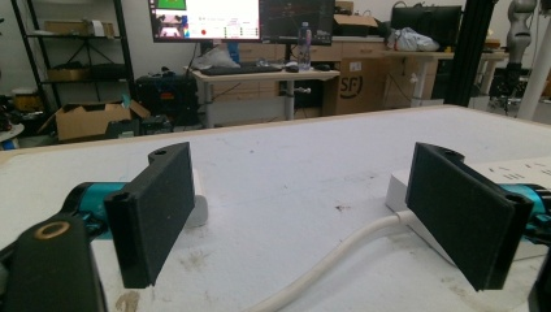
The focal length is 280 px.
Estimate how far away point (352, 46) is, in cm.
290.6
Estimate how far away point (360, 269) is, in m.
0.177
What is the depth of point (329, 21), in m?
1.879
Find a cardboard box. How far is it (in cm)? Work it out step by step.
Position in the image: (355, 90)
Edges: (325, 87), (384, 87)
Span in the image = 384 - 325 = 59 px
Physical span ~ 59.4 cm
Depth = focal length * physical span / span in the image = 280 * 59.4 / 59 = 281.9 cm
